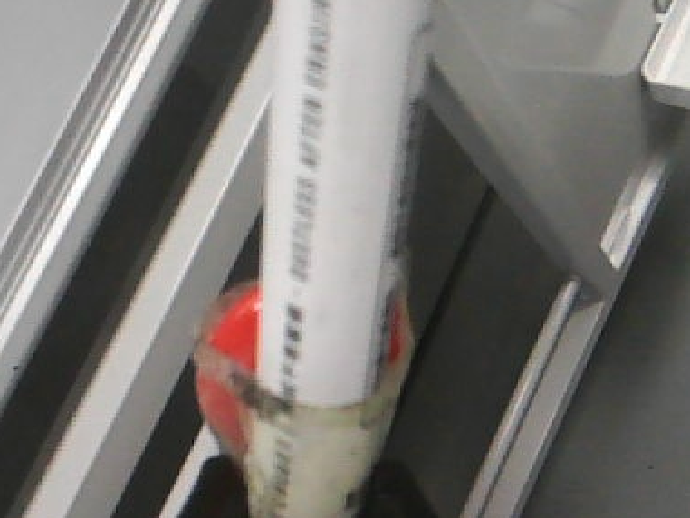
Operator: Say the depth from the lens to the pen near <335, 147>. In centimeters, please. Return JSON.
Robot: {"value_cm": 7.8}
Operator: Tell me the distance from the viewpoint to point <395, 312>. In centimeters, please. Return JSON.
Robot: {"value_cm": 9.2}
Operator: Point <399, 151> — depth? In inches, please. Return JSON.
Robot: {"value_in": 3.2}
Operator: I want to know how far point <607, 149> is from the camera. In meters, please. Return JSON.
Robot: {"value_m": 0.516}
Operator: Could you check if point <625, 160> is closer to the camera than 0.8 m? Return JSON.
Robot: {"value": true}
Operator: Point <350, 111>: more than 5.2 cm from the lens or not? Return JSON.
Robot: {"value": true}
